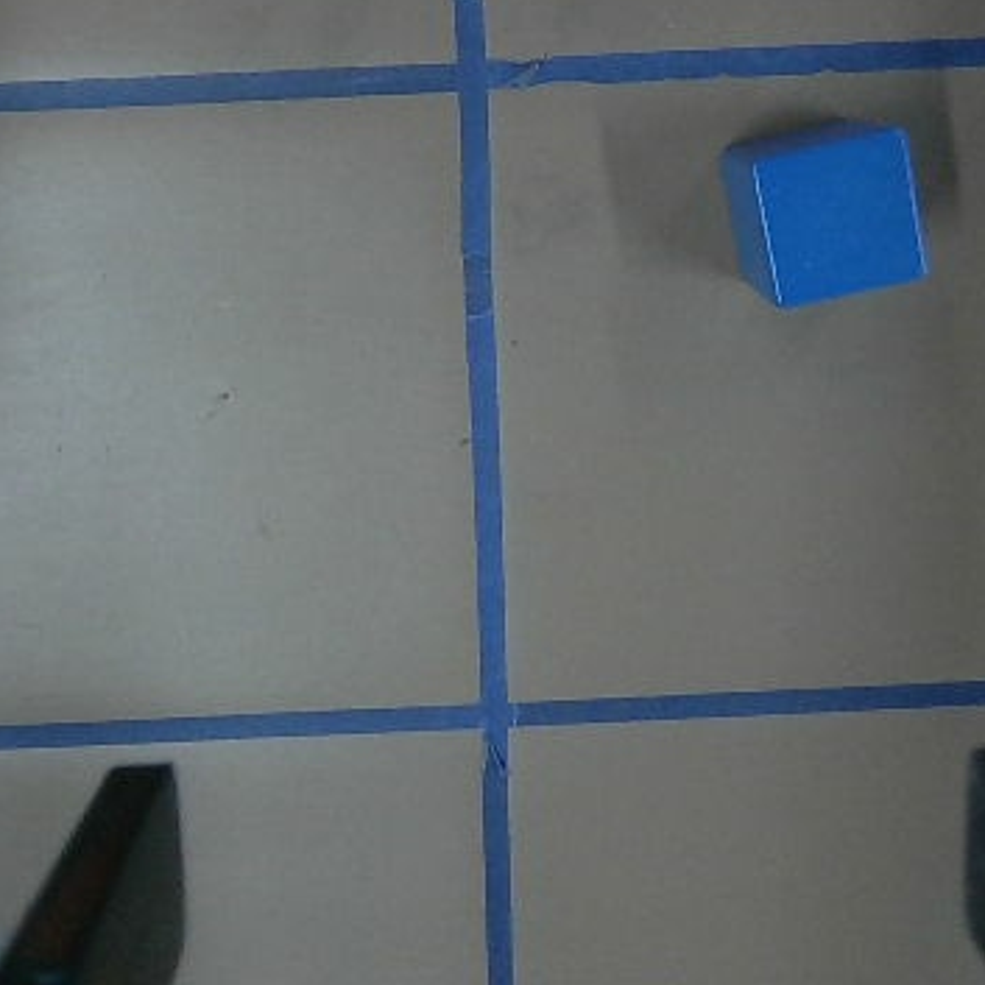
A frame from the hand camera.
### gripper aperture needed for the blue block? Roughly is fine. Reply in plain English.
The blue block measures 6 centimeters across.

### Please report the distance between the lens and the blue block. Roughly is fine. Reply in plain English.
The image puts the blue block at a depth of 41 centimeters.

